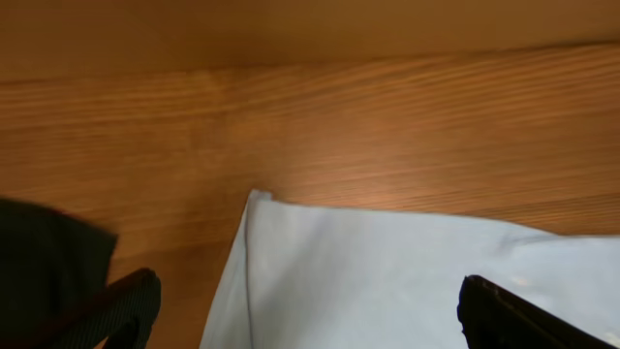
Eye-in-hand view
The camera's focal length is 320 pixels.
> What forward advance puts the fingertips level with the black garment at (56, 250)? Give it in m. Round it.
0.13 meters
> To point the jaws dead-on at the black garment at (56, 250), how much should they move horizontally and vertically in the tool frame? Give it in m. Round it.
0.21 meters to the left and 0.10 meters down
